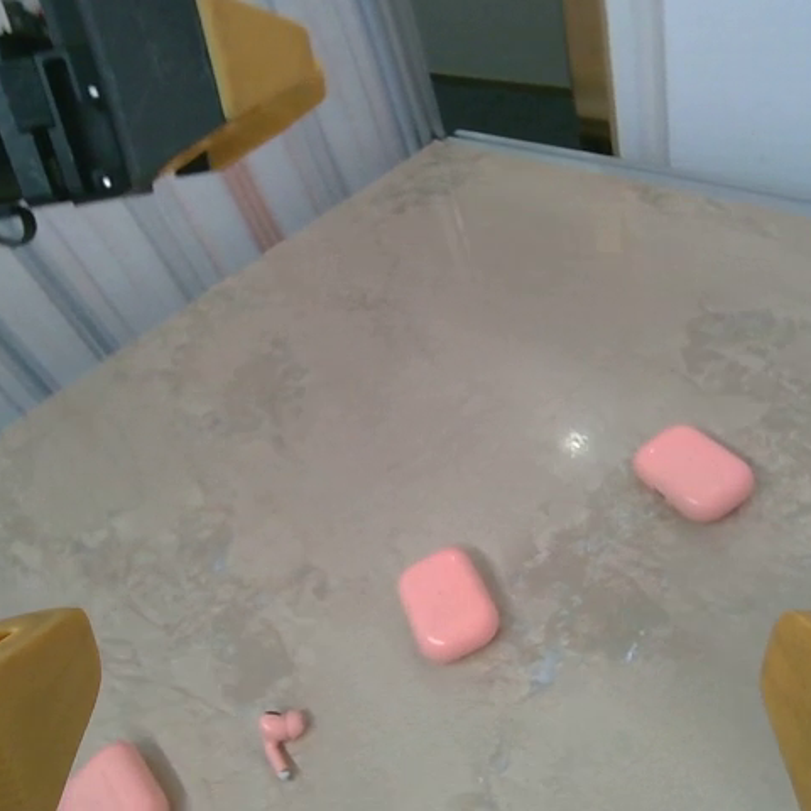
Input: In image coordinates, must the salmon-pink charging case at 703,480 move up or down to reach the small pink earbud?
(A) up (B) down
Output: B
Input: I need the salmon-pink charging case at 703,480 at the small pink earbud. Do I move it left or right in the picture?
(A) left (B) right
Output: A
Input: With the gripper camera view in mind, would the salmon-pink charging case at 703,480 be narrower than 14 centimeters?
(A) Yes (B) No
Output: A
